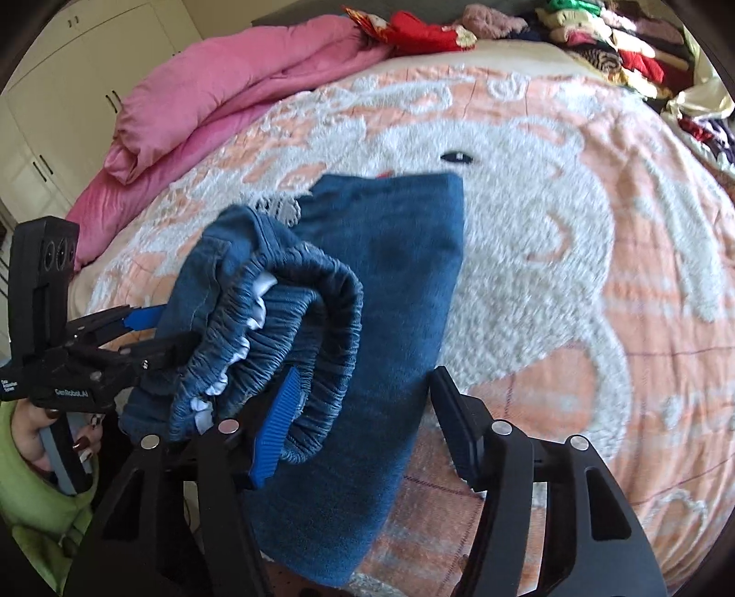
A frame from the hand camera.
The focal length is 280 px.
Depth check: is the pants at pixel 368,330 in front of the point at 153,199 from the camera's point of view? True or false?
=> true
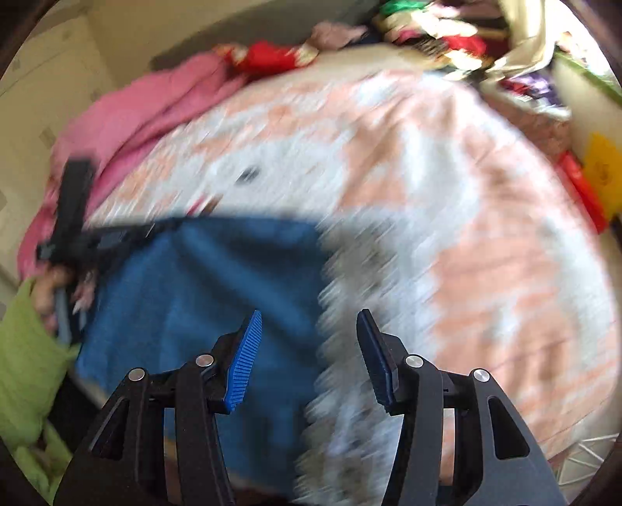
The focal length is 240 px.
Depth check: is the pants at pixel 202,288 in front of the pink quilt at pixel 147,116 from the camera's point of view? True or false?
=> true
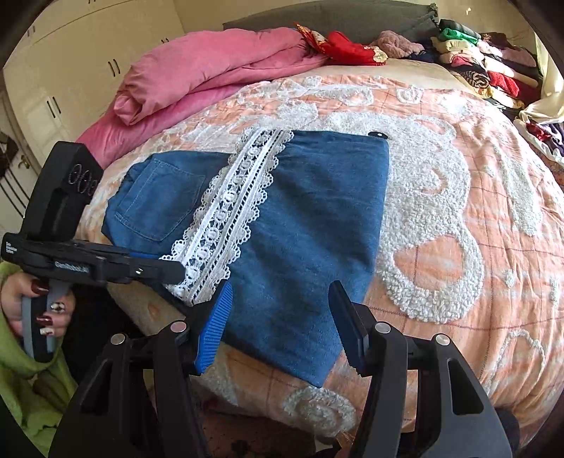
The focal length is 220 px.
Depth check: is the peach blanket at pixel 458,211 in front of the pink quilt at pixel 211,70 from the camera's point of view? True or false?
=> true
